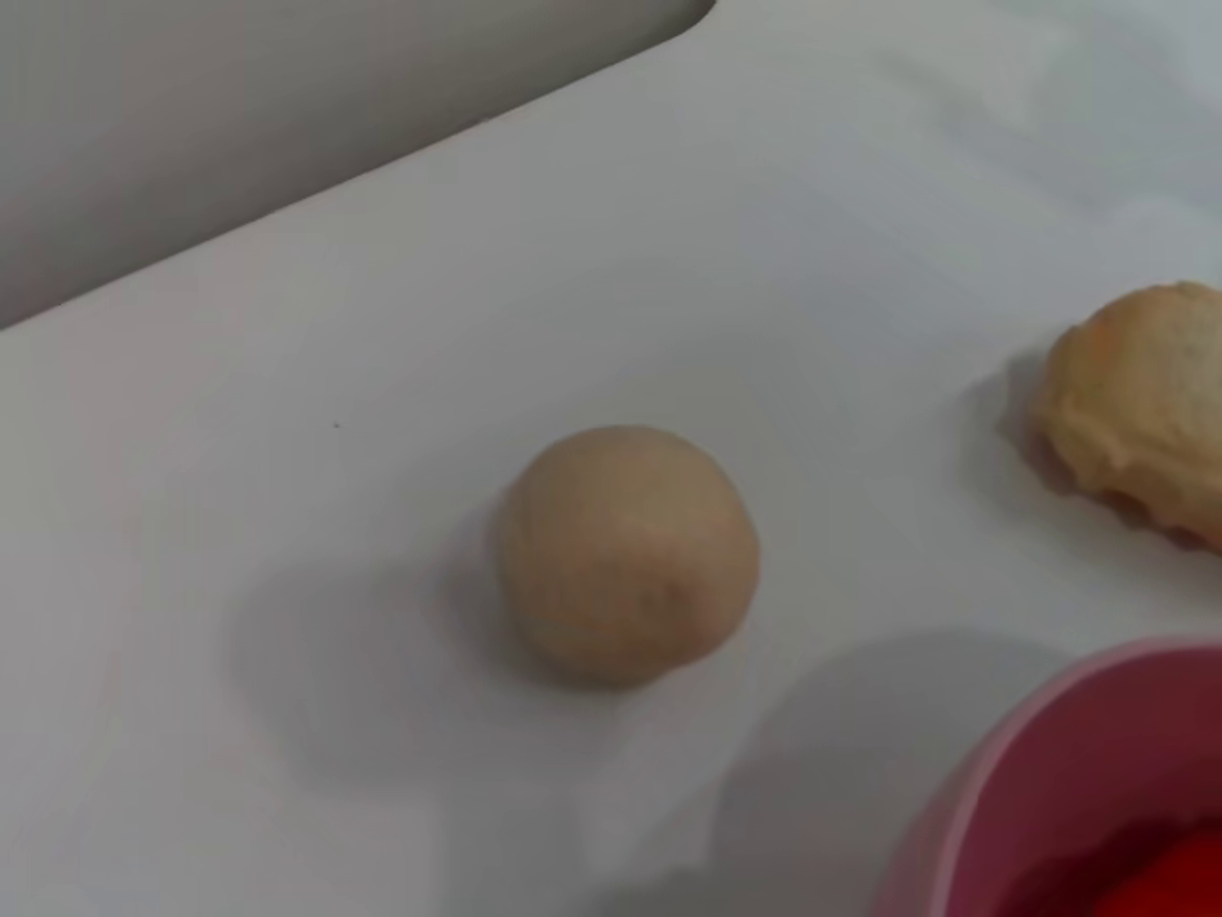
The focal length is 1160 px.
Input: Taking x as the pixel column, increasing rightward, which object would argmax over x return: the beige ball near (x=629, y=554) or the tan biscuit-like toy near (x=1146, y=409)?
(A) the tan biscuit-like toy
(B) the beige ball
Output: A
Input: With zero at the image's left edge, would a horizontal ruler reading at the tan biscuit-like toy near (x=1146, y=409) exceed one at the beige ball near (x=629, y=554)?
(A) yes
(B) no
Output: A
